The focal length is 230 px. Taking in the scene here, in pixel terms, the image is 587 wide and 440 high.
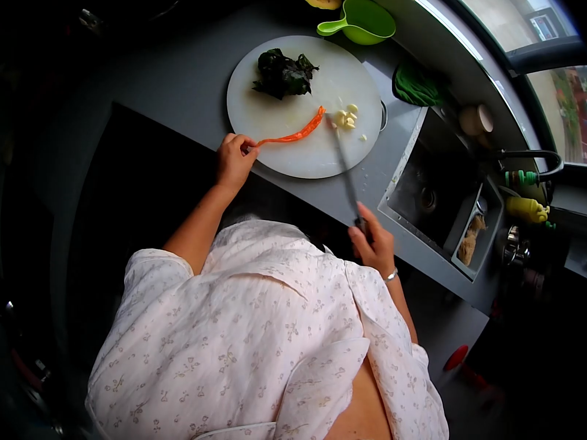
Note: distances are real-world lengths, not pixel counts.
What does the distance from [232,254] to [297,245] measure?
4.10 inches

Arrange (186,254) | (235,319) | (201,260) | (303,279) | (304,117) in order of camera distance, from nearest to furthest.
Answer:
(235,319) → (303,279) → (186,254) → (201,260) → (304,117)

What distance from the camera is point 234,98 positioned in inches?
17.35

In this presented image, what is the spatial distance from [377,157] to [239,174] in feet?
1.158

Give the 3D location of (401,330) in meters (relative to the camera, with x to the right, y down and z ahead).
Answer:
(0.135, 0.136, 0.234)

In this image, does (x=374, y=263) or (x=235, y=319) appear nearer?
(x=235, y=319)

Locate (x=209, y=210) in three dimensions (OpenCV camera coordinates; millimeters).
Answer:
(-141, -15, 363)

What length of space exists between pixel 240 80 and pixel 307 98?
160mm

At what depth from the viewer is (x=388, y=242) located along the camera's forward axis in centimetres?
37.2

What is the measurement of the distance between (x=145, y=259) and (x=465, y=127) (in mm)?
919

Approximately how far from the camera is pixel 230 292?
19.1 cm

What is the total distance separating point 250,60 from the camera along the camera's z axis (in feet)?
1.409

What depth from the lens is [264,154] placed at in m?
0.470

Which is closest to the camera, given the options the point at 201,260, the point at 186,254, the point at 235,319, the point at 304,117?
the point at 235,319

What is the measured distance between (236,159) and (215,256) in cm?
18.2

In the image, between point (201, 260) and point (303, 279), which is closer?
point (303, 279)

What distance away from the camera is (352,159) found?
1.684 feet

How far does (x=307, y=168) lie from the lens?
0.495 meters

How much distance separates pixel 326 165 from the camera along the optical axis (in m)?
0.502

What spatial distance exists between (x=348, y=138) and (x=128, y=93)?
1.933 ft

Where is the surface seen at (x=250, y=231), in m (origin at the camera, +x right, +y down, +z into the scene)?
(-0.093, 0.024, 0.482)

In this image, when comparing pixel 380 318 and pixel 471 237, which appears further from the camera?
pixel 471 237

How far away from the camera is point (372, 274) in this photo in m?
0.332
